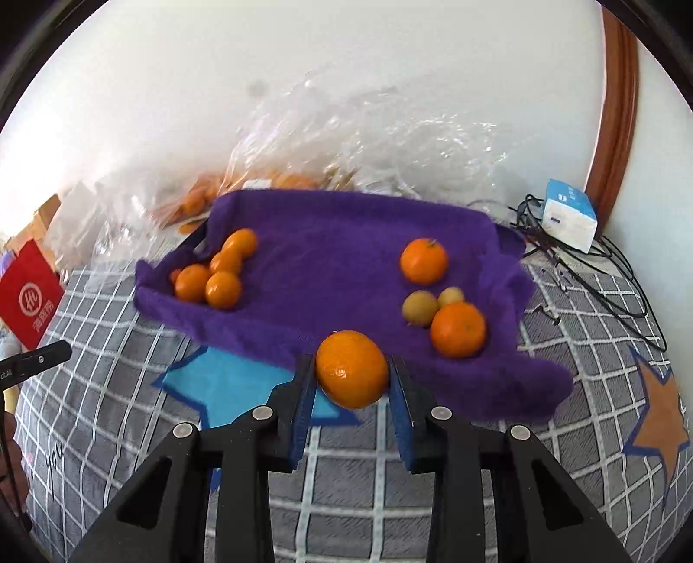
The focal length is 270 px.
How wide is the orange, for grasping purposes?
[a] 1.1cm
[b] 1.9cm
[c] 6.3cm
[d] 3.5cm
d
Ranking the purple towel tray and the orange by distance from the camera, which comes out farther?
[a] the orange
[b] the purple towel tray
b
